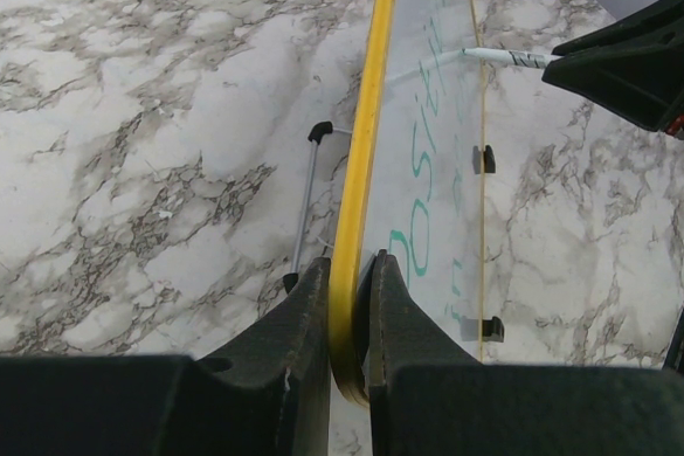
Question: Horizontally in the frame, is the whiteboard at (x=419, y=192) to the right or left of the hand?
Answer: right

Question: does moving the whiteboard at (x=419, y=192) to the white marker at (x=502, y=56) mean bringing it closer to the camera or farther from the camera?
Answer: farther

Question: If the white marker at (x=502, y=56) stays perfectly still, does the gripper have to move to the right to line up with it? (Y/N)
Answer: Y

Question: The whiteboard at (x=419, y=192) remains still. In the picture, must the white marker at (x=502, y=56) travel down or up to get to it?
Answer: down

